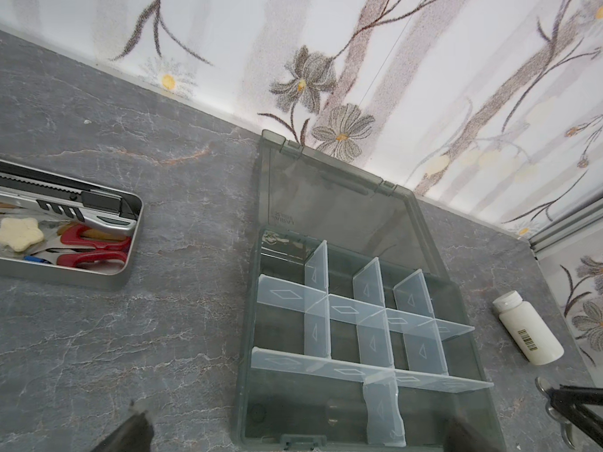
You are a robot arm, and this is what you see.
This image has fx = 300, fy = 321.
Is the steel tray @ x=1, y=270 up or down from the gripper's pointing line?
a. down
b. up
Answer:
a
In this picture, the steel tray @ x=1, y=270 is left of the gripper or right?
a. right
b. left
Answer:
b
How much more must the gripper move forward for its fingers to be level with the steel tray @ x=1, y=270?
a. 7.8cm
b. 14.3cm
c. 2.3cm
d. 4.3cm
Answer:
b
